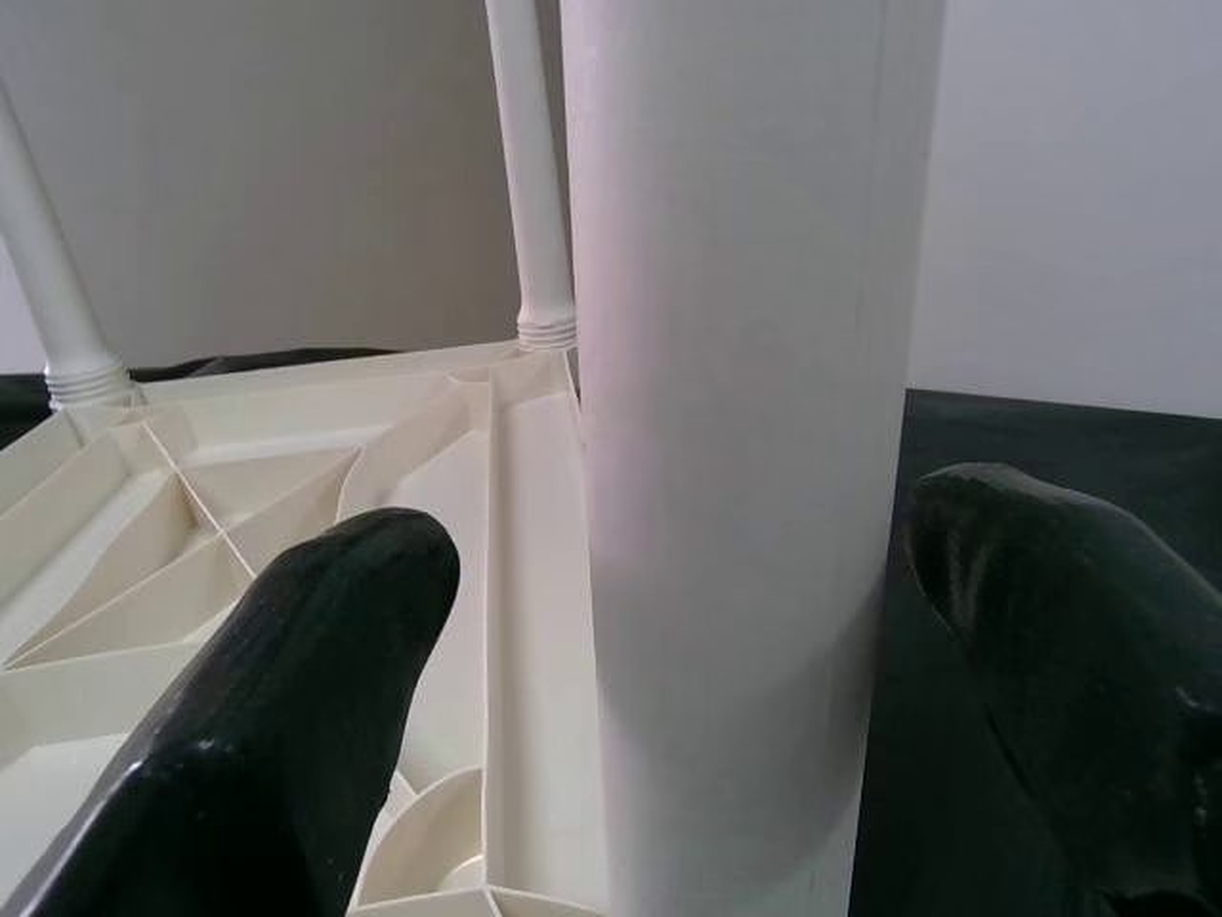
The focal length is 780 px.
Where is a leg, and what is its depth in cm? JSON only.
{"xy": [745, 438], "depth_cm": 7.9}
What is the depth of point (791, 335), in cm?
7.5
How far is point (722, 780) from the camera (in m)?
0.093
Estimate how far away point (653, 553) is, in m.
0.086
